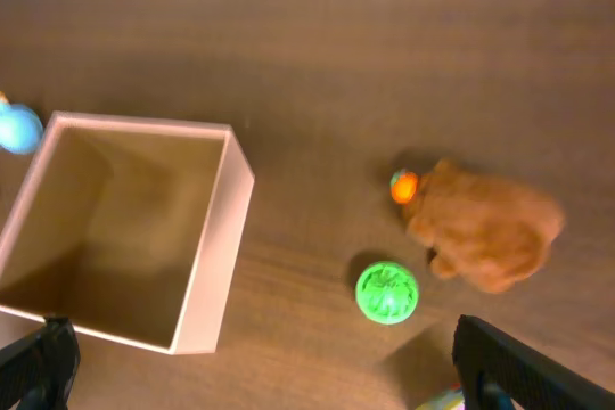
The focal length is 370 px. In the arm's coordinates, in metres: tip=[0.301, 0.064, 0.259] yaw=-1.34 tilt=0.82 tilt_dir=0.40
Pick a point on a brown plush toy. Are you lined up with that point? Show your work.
Brown plush toy: pixel (489, 221)
Spot straight below the gripper: (307, 348)
Offset right in the picture ≈ 0.142 m
Offset up in the picture ≈ 0.088 m
Picture right, in the arm's axes = (cos(yaw), sin(yaw)) = (cos(-1.34), sin(-1.34)) = (0.229, -0.973)
Picture up, in the arm's axes = (-sin(yaw), cos(yaw)) = (0.973, 0.229)
Move = offset right · picture right + offset up · picture up = 0.142 · (0.229, -0.973) + 0.088 · (0.973, 0.229) = (0.118, -0.118) m
Target = tip + move = (0.301, 0.064) + (0.118, -0.118) = (0.419, -0.054) m
Distance to move = √(0.118² + (-0.118)²) = 0.167 m
Lined up (within 0.02 m)? 0.167 ≥ 0.02, so no
